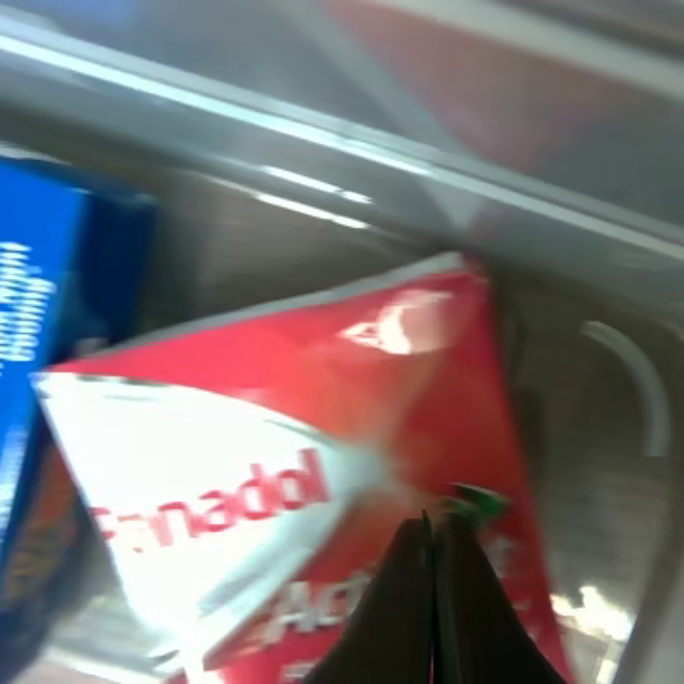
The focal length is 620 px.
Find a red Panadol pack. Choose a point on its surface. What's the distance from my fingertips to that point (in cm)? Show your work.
Where the fingertips would meet: pixel (430, 566), depth ≈ 9.5 cm
Red Panadol pack: pixel (295, 420), depth ≈ 9.9 cm
Forward = object depth - fingertip depth = 9.9 - 9.5 = 0.4 cm
Right of the fingertips ≈ -2.2 cm
Down from the fingertips ≈ -2.2 cm
Straight-line distance = sqrt(forward^2 + right^2 + down^2) = sqrt(0.4^2 + (-2.2)^2 + (-2.2)^2) = 3.1 cm
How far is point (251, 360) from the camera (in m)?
0.10
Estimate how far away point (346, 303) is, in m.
0.10
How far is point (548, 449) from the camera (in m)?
0.13
